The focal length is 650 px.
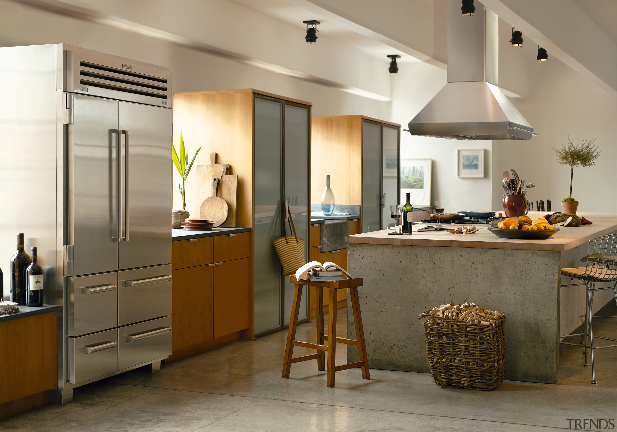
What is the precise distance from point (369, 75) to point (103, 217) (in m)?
6.23

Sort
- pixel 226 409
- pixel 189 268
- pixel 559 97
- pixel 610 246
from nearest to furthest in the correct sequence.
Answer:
1. pixel 226 409
2. pixel 189 268
3. pixel 610 246
4. pixel 559 97

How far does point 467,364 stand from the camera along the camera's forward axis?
393 centimetres

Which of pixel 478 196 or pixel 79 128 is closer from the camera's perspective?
pixel 79 128

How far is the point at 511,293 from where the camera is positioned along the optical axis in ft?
13.7

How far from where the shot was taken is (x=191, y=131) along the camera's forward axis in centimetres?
559

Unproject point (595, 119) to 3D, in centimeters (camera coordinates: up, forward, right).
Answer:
(147, 995, 438)

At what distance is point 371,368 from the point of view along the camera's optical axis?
4.51m

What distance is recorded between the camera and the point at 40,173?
12.1 feet

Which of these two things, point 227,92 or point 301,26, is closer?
point 227,92

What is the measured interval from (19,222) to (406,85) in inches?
298

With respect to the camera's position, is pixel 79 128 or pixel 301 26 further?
pixel 301 26

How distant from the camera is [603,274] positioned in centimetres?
437

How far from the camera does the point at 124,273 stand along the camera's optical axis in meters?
4.04

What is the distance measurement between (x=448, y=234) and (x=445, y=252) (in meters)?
0.43

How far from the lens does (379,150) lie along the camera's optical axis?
810 centimetres

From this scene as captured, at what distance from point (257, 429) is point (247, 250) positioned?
2.22 meters

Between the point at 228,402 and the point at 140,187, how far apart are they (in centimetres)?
144

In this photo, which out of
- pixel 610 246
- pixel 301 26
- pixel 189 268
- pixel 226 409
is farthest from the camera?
pixel 301 26

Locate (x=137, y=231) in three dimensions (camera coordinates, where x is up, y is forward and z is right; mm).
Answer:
(-100, 4117, -1077)

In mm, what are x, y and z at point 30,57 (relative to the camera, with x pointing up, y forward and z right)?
(891, 3680, -1566)

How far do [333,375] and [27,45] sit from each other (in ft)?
9.61

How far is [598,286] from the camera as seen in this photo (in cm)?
660
